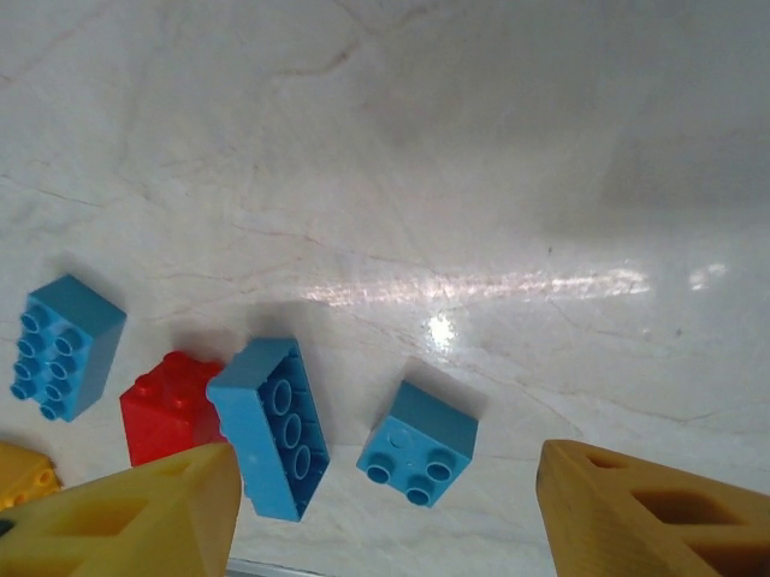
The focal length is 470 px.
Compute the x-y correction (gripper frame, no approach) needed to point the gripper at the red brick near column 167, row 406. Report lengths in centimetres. left 8.1, then down 4.5
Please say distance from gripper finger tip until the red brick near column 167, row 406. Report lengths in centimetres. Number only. 11.7
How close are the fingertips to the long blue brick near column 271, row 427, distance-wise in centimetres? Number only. 9.1
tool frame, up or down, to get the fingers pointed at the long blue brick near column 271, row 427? down
